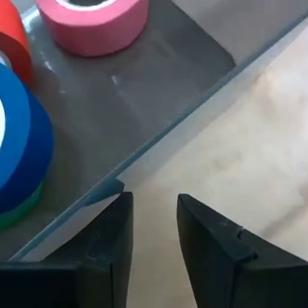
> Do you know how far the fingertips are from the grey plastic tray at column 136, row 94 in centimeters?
About 8.4 cm
